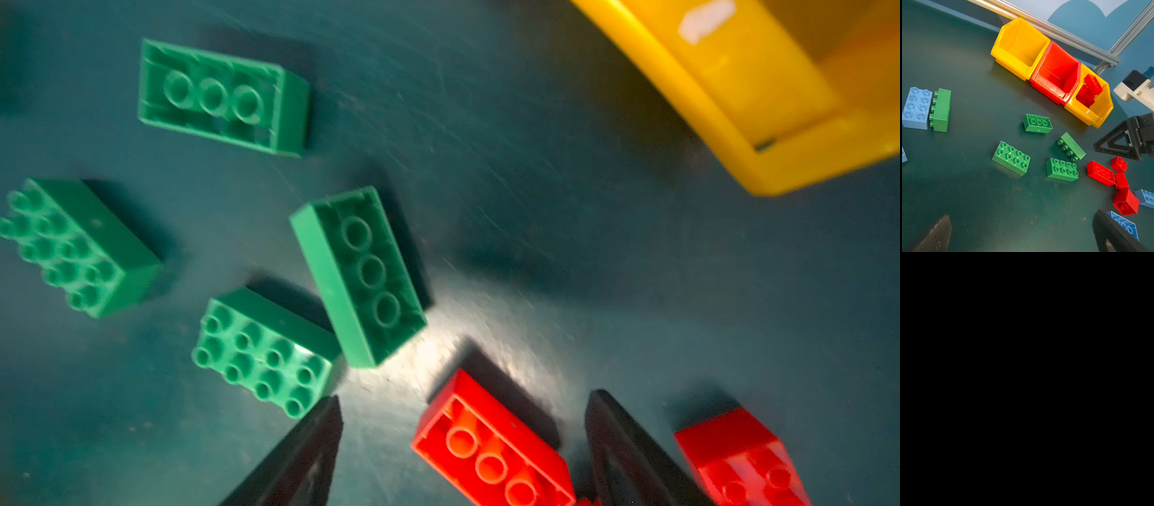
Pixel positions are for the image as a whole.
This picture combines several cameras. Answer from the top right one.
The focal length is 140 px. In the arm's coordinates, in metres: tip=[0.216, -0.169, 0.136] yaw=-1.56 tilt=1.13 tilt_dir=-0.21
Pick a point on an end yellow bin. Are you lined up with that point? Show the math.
End yellow bin: pixel (1106, 102)
Where the gripper would land if it went straight down: (976, 234)
Offset right in the image ≈ 0.314 m
Offset up in the image ≈ 0.309 m
Image right, in the arm's axes = (cos(yaw), sin(yaw)) = (cos(-1.56), sin(-1.56)) = (0.011, -1.000)
Image up, in the arm's axes = (-sin(yaw), cos(yaw)) = (1.000, 0.011)
Move = offset right × image right + offset up × image up = 0.314 × (0.011, -1.000) + 0.309 × (1.000, 0.011) = (0.312, -0.311) m
Goal = tip + move = (0.216, -0.169) + (0.312, -0.311) = (0.528, -0.480) m
Distance to move = √(0.312² + (-0.311)²) = 0.441 m
Lined up (within 0.02 m)? 0.441 ≥ 0.02, so no
